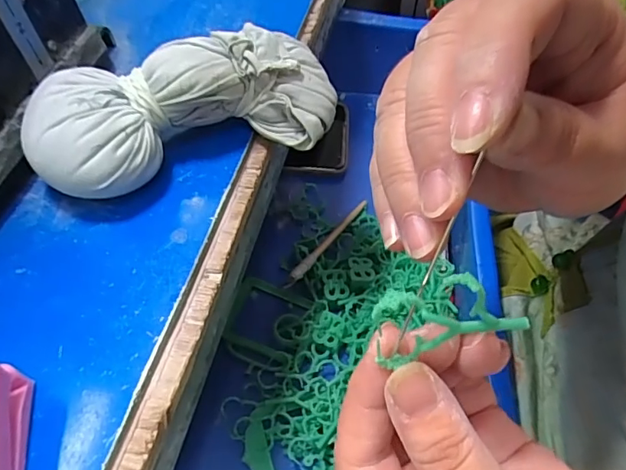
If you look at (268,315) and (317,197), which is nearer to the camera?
(268,315)

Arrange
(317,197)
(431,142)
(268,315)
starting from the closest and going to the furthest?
1. (431,142)
2. (268,315)
3. (317,197)

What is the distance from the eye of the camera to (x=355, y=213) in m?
0.40

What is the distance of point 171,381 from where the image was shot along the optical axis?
191mm

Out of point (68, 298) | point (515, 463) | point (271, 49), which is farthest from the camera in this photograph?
point (271, 49)

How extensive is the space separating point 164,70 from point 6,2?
0.09 metres

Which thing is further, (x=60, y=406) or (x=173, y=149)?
(x=173, y=149)

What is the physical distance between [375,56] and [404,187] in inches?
13.10

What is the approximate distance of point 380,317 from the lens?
1.131ft

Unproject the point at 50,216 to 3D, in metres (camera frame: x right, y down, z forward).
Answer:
(-0.122, -0.009, 0.235)

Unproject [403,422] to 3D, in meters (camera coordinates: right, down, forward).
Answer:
(0.025, 0.052, 0.135)

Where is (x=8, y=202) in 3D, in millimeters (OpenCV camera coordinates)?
(-145, -15, 241)

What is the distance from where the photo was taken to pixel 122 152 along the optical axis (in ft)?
0.70

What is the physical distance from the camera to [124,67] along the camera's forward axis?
0.29 m

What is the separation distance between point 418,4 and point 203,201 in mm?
725

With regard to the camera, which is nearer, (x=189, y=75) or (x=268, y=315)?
(x=189, y=75)

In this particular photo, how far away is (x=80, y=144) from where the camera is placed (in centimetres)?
20.9

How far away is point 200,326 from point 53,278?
0.07 m

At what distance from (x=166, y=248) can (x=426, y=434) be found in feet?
0.45

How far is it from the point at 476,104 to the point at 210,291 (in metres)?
0.14

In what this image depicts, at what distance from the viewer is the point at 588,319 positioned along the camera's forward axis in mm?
270

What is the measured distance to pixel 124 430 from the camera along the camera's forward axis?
0.18m

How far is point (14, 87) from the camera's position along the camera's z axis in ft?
0.81
